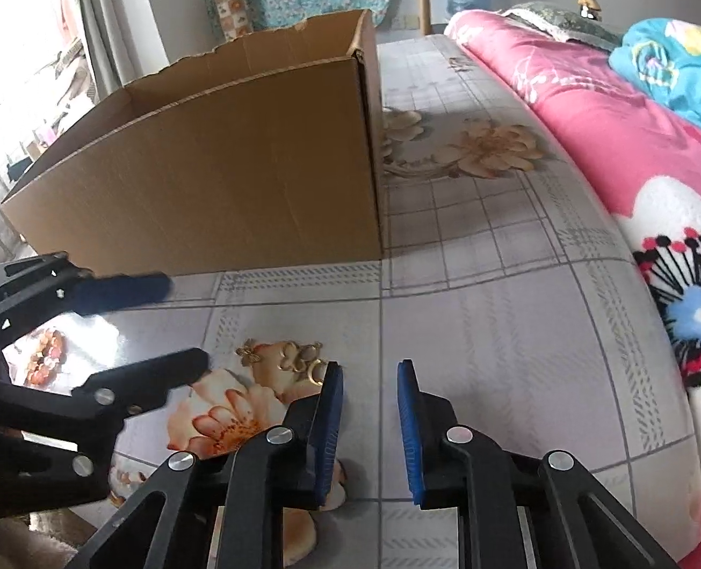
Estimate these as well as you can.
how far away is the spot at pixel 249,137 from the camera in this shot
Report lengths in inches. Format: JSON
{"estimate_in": 4.8}

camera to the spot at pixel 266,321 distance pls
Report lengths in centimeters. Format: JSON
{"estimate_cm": 17.3}

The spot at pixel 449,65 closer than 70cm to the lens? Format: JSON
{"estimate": true}

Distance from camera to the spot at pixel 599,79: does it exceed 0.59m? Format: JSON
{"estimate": false}

